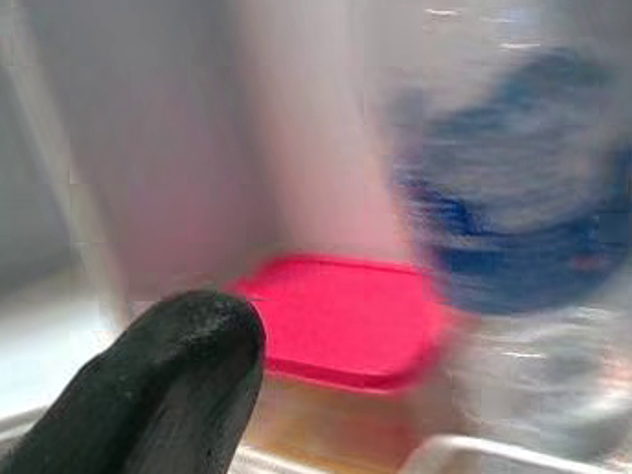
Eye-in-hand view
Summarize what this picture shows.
A blurry close-up shows a black gripper finger near a container with a bright pinkish-red lid, with a clear and blue item beside it and pale surfaces behind.
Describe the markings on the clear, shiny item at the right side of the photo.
It has blurry blue markings on it.
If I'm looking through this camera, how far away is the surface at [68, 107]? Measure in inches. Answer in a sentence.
The estimated depth of the surface at [68, 107] from the camera is 10.4 inches.
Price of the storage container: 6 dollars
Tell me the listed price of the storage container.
6 dollars
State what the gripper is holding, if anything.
The gripper doesn't appear to be holding anything.
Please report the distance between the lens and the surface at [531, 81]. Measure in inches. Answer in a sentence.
The distance from the camera to the surface at [531, 81] is 6.8 inches.
